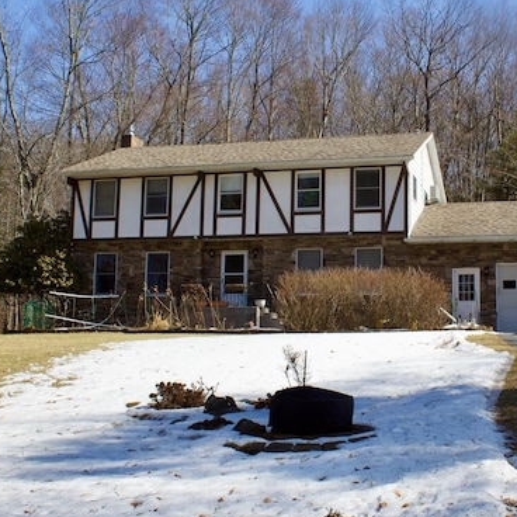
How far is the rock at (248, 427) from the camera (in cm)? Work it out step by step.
Edges: (234, 425), (267, 434)
Physical size: about 33.4 cm
Size in the image = sqrt((267 - 234)^2 + (434 - 425)^2) = 34 px
Focal length: about 720 px
Depth = focal length * physical size / size in the image = 720 * 33.4 / 34 = 707.3 cm
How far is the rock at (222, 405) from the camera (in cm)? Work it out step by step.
Edges: (203, 407), (240, 410)
Physical size: about 40.1 cm
Size in the image = sqrt((240 - 203)^2 + (410 - 407)^2) = 37 px
Depth = focal length * physical size / size in the image = 720 * 40.1 / 37 = 780.3 cm
